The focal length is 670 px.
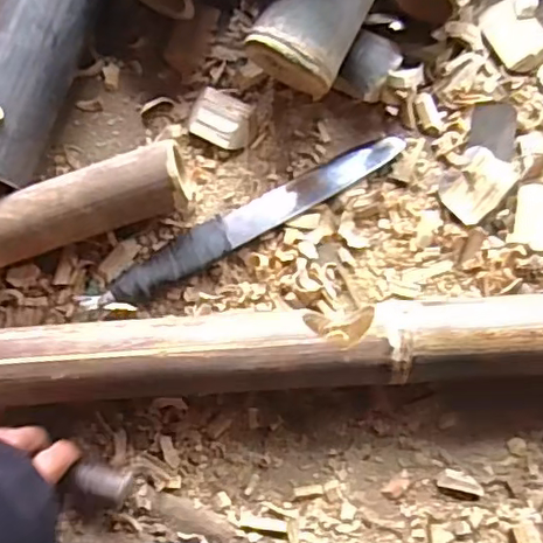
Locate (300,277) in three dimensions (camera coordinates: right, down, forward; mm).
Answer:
(22, 5, 531)

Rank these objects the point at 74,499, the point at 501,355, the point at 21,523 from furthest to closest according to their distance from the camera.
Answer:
the point at 74,499
the point at 501,355
the point at 21,523

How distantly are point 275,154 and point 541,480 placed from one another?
1.068 feet

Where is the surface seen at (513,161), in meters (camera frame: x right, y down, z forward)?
(0.187, -0.084, 0.542)

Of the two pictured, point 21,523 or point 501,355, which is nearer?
point 21,523

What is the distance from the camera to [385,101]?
21.57 inches

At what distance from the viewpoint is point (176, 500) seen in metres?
0.525

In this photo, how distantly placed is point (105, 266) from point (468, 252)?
0.289m

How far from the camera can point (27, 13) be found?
507 millimetres

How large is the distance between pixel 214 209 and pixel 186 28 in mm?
154

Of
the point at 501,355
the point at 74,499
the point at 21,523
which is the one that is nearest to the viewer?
the point at 21,523

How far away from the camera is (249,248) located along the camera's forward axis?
1.787 feet

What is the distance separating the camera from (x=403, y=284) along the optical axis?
0.542 meters

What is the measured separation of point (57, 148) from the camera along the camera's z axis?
571 millimetres

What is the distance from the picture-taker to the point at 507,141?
0.544m

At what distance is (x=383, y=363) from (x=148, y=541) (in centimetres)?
23.9

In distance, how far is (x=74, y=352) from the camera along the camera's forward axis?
0.482m

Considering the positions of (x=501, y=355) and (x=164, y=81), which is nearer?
(x=501, y=355)

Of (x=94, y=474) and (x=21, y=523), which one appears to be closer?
(x=21, y=523)

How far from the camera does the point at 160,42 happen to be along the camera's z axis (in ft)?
1.878

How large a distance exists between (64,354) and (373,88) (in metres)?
0.307

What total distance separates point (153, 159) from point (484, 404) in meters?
0.314

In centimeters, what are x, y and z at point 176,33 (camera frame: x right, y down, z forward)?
(-8.0, -19.8, 57.2)
